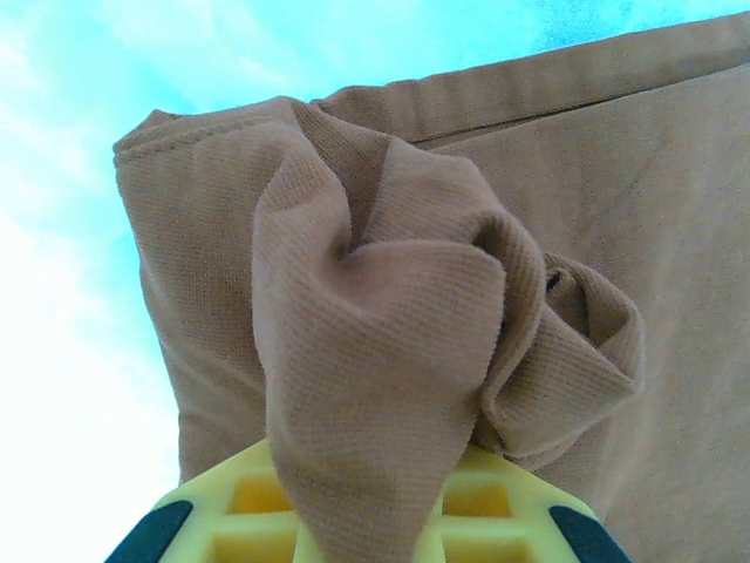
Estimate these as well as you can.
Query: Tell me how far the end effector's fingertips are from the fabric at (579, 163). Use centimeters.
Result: It's 11.3 cm.
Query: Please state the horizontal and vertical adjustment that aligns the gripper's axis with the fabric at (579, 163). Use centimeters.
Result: It's 6.6 cm right and 4.3 cm up in the gripper's frame.
